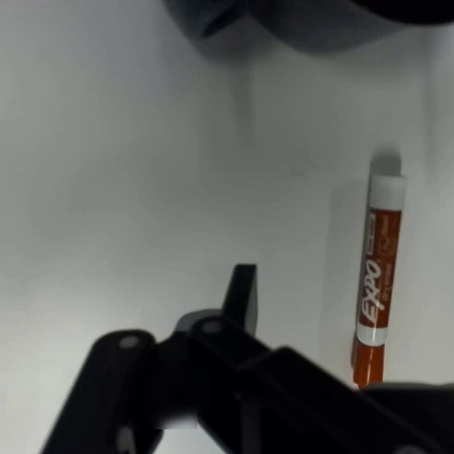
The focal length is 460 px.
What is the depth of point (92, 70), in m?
0.19
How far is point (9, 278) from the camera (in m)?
0.20
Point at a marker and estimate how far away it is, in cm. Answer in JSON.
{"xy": [383, 252], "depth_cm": 23.8}
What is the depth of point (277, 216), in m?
0.23
